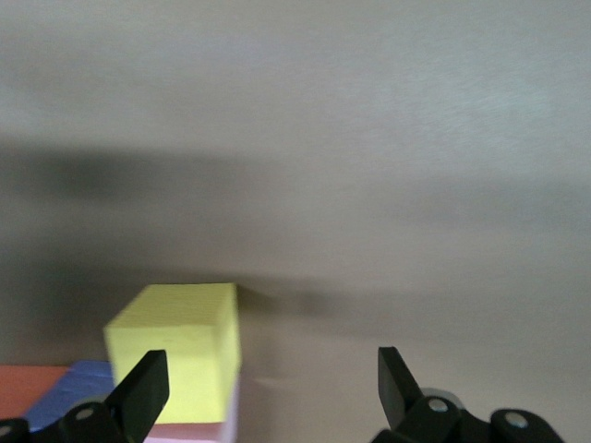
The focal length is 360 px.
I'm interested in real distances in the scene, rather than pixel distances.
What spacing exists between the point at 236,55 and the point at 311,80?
4.8cm

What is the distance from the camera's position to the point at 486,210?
9.29 inches

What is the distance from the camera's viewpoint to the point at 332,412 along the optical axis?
0.274 meters

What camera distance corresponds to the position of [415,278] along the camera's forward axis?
247 mm

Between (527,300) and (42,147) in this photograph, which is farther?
(527,300)

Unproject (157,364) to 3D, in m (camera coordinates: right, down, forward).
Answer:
(-0.054, 0.055, 0.138)

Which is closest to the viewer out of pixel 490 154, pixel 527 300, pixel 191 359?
pixel 191 359

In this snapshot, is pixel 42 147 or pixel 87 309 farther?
pixel 87 309

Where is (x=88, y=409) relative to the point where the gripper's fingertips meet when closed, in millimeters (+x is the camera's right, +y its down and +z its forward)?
(-51, -5, -60)

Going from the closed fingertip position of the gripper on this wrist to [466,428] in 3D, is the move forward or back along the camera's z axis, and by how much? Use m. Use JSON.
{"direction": "back", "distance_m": 0.064}

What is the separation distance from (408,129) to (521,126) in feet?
0.234

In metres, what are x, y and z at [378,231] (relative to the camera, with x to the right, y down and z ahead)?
(0.054, 0.005, 0.240)

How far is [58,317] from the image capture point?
10.10 inches

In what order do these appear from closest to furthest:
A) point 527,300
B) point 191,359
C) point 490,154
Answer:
point 191,359 < point 490,154 < point 527,300

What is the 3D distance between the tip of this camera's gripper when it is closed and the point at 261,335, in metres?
0.099

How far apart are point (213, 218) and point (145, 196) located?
47mm

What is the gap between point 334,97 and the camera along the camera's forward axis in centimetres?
22.0

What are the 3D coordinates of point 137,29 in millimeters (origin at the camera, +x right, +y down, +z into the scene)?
(-96, -116, 212)

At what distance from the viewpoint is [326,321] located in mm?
256

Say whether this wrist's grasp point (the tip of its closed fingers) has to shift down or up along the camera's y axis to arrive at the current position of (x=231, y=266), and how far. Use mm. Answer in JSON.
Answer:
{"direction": "up", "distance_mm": 30}

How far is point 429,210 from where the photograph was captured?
0.236 meters

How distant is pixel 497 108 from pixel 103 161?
0.829 feet

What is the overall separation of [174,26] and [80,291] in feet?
0.619

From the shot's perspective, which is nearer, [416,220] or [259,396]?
[416,220]

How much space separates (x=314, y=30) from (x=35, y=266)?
24.4 cm

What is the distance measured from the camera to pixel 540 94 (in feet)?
0.718

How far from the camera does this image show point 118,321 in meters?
0.197
